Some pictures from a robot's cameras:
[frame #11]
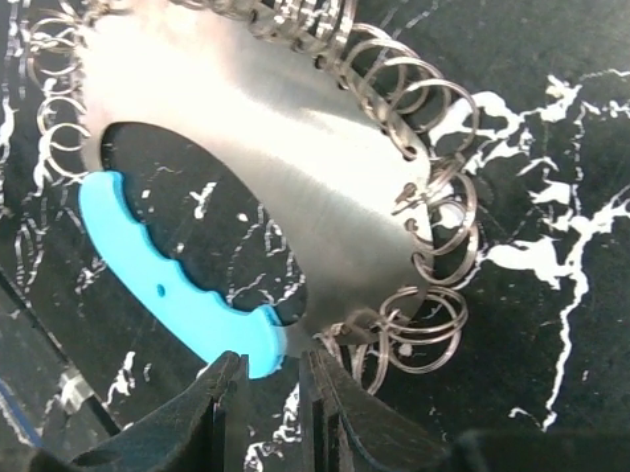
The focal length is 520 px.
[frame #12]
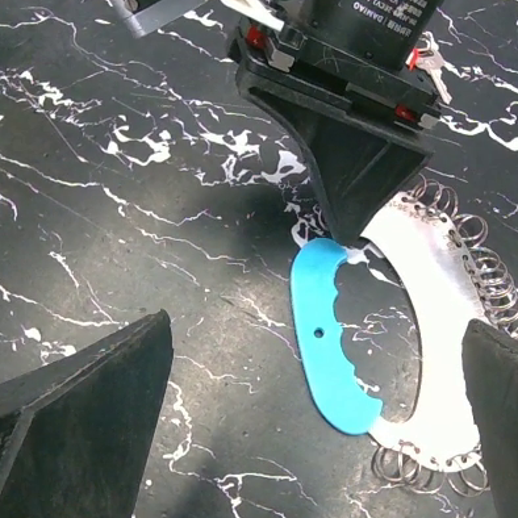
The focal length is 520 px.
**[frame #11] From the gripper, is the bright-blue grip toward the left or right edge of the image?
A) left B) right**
A

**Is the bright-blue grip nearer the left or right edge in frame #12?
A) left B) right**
B

